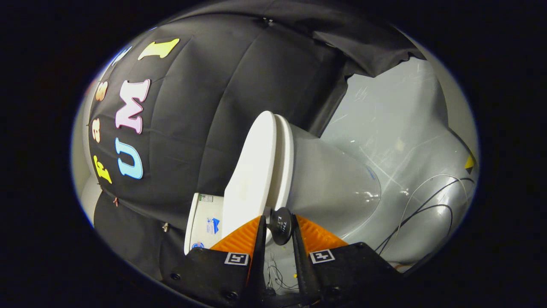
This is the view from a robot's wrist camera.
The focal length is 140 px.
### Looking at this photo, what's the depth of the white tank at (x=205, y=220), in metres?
0.450

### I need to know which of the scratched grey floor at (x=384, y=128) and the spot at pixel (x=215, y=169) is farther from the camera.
spot at pixel (x=215, y=169)

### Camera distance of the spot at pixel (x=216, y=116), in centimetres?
62.2

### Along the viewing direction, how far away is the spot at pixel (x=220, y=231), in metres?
0.433

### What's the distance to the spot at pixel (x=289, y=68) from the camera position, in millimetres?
571

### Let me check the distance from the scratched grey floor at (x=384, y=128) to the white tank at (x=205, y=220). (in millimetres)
839

